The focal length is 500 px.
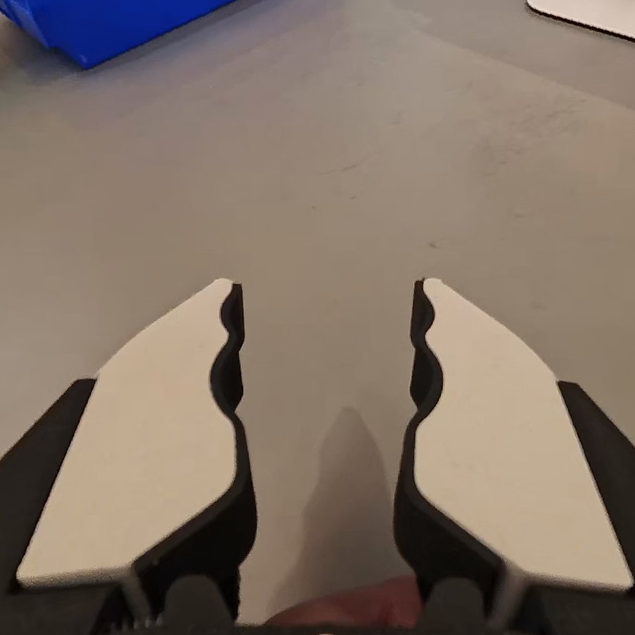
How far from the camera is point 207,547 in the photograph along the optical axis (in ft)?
0.225

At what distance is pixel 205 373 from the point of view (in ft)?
0.308

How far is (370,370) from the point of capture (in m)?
0.204

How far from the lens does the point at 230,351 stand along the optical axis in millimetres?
100

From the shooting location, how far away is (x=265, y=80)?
0.359 m

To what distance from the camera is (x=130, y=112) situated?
35.8 centimetres

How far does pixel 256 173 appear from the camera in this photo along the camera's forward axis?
0.294 m

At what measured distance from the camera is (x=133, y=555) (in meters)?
0.064

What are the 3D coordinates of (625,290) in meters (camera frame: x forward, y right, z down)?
(0.209, 0.130, -0.011)

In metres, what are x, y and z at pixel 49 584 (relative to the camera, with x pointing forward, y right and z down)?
(0.061, -0.032, 0.032)

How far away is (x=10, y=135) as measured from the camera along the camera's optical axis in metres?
0.362
